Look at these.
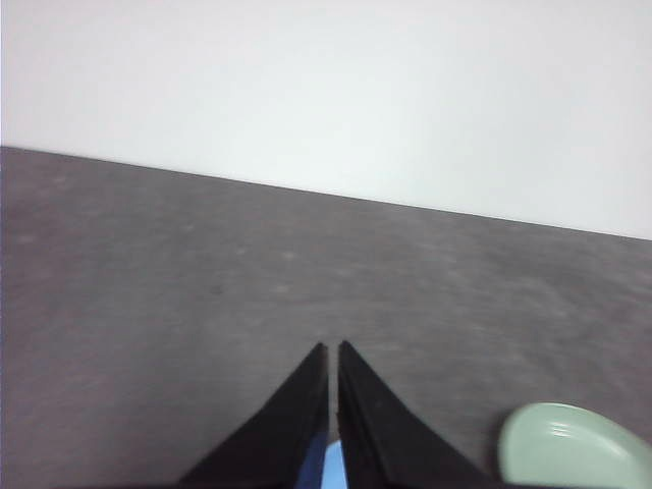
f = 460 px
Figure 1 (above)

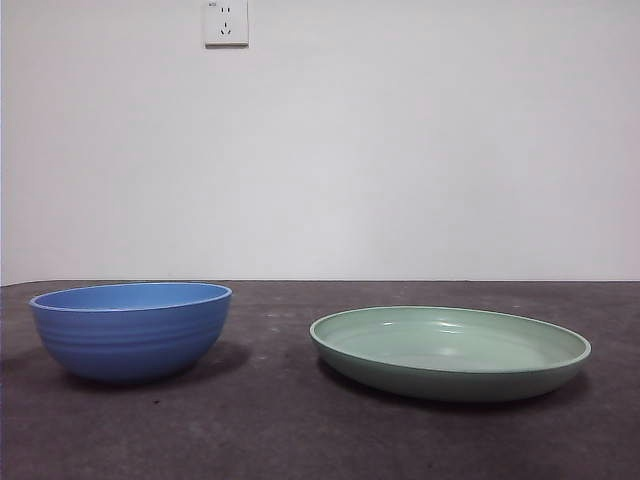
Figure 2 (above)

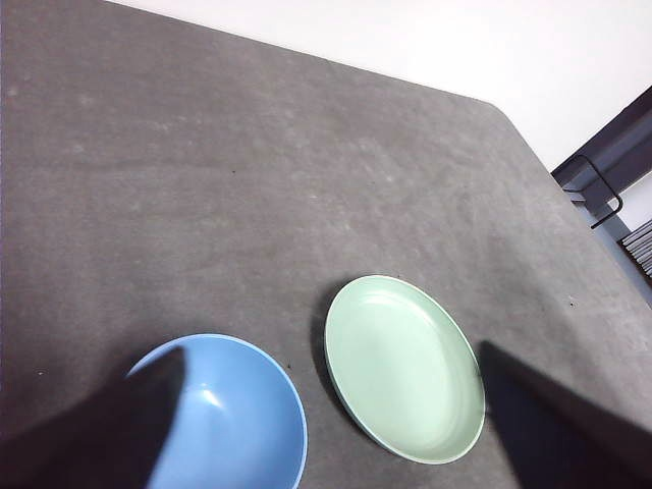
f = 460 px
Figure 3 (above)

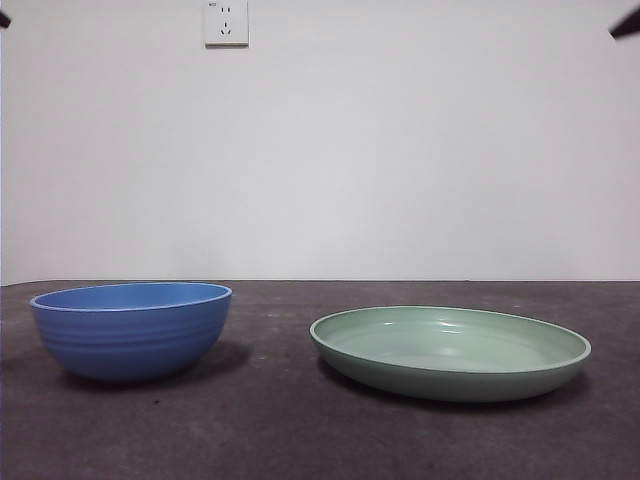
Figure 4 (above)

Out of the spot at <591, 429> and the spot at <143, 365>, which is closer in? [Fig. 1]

The spot at <143, 365>.

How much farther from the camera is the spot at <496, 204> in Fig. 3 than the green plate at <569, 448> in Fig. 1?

0.372 metres.

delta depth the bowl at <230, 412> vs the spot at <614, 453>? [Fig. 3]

About 0.293 metres.

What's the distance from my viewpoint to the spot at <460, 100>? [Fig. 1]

About 0.744 metres.

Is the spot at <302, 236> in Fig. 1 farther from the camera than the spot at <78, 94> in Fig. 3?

Yes.

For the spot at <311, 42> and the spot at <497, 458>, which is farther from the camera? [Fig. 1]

The spot at <311, 42>.

